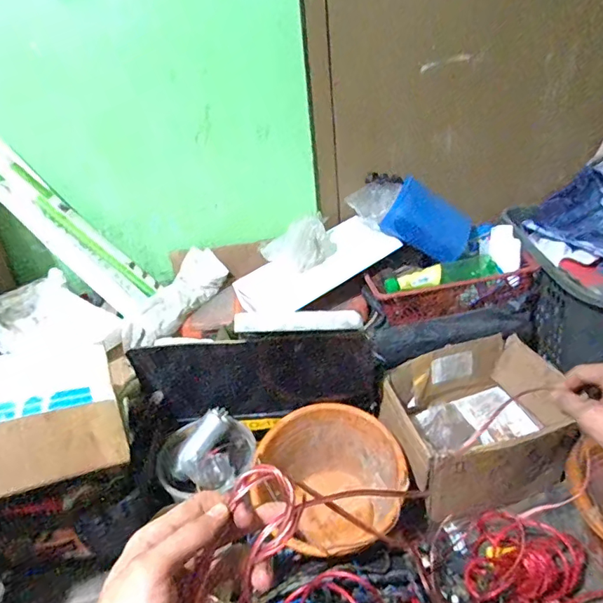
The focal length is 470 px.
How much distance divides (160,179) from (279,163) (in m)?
0.254

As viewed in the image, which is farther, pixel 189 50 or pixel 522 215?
pixel 522 215

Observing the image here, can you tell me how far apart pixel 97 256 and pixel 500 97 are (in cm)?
92.1

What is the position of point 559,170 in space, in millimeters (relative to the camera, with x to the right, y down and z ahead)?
(581, -295, 1063)

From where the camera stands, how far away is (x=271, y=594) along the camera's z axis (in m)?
0.675

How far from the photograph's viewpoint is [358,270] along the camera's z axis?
986 millimetres

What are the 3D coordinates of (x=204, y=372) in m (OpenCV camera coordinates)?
(-0.180, 0.132, 0.874)

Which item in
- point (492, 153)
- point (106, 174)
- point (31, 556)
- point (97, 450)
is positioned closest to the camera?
point (97, 450)

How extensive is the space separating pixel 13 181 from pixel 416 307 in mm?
815

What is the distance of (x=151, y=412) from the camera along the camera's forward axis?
32.77 inches

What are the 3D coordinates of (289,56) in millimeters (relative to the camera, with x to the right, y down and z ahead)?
(-22, -472, 909)

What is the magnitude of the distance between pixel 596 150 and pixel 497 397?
0.589 m

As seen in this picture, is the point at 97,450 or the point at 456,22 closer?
the point at 97,450

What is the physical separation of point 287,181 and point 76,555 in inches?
31.55

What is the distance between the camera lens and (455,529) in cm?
79.4

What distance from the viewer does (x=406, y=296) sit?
3.149ft

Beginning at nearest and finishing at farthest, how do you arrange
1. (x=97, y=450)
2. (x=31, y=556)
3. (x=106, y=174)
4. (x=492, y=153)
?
1. (x=97, y=450)
2. (x=31, y=556)
3. (x=106, y=174)
4. (x=492, y=153)

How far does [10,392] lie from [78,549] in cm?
31.2

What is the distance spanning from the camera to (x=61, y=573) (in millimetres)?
763

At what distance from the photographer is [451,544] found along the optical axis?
2.572ft

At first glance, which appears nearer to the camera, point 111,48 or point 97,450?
point 97,450

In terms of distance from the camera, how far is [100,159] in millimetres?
969

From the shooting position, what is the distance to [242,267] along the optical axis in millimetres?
1093
